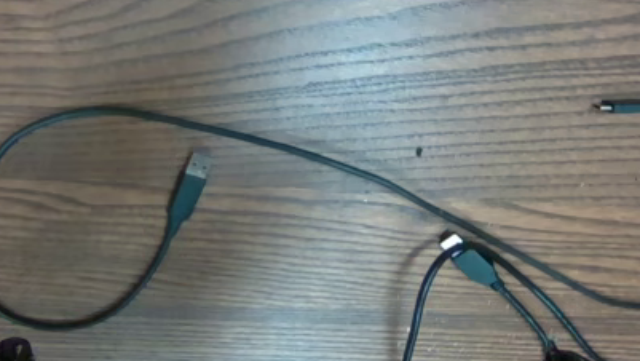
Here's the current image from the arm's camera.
the spot at (176,205) depth from viewpoint ... 285 mm
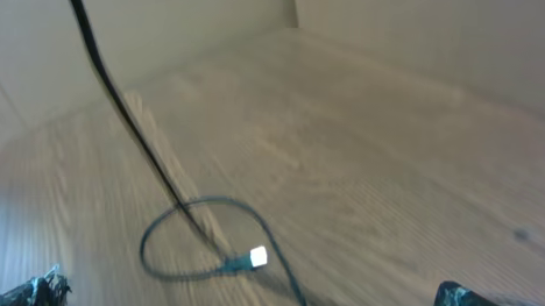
the spot at (203,213) depth from viewpoint ... 432 mm
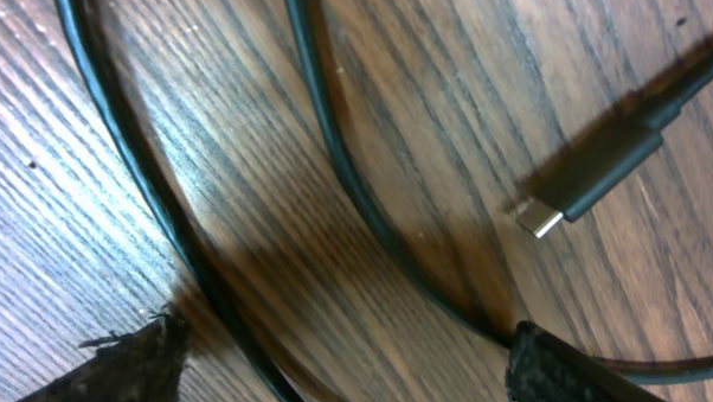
the spot at (408,297) depth from viewpoint ... 96 mm
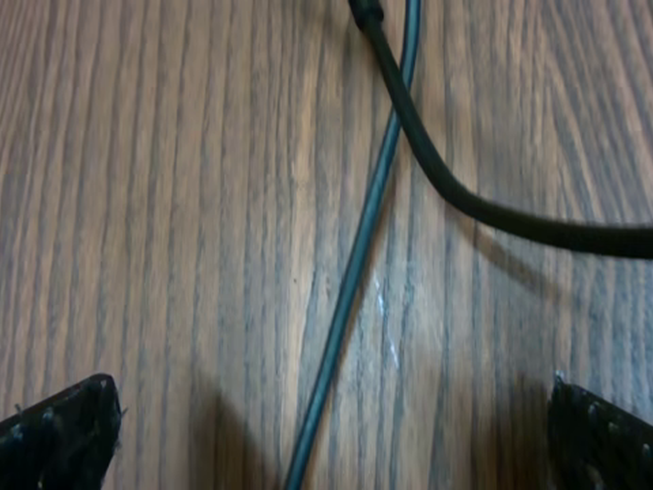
the spot at (622,49) depth from viewpoint ... 113 mm
